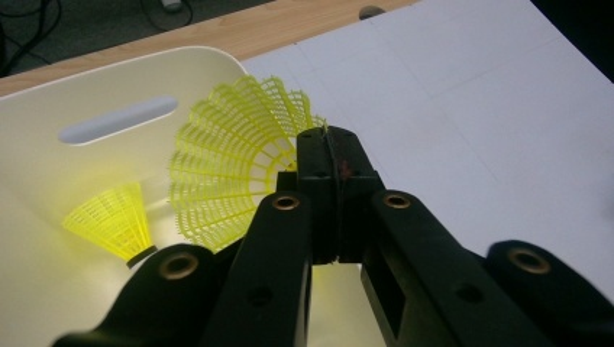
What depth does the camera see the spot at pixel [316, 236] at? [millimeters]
Its depth is about 91mm.

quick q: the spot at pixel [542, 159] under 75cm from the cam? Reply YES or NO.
YES

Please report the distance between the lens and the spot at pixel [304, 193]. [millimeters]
91mm, roughly.

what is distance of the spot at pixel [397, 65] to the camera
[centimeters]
42.1cm.

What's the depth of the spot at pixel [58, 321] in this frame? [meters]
Estimated at 0.251m.

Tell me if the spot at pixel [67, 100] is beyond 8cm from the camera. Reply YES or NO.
YES

